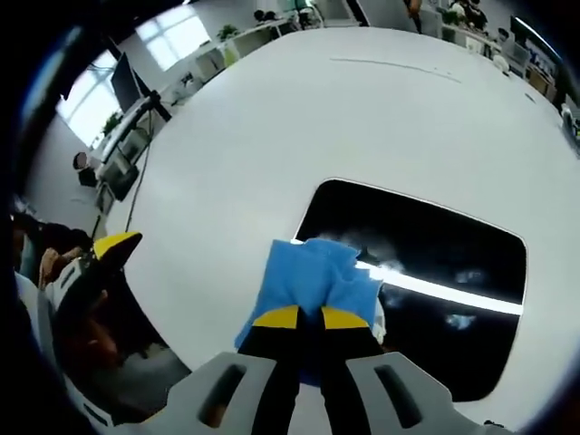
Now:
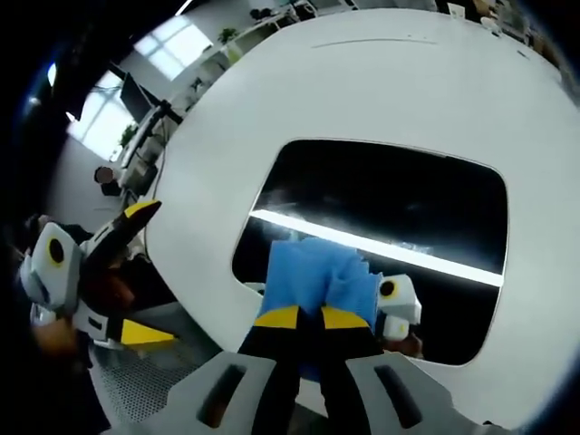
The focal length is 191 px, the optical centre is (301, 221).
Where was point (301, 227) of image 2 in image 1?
hidden
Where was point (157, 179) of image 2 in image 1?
[138, 184]
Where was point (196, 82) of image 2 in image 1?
[187, 76]
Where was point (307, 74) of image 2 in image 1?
[328, 92]
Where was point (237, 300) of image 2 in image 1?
hidden
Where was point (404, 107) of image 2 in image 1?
[439, 158]
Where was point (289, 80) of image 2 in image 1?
[306, 94]
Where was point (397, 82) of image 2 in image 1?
[429, 124]
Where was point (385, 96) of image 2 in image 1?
[420, 140]
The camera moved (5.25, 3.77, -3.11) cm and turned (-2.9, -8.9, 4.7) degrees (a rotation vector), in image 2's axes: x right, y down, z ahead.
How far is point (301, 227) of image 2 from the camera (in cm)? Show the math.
Match in image 1: hidden, so can't triangulate
Depth ≈ 16.0 cm
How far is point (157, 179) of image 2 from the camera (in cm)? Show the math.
Match in image 1: (138, 184)
Lens distortion: too large to triangulate
Depth ≈ 40.7 cm
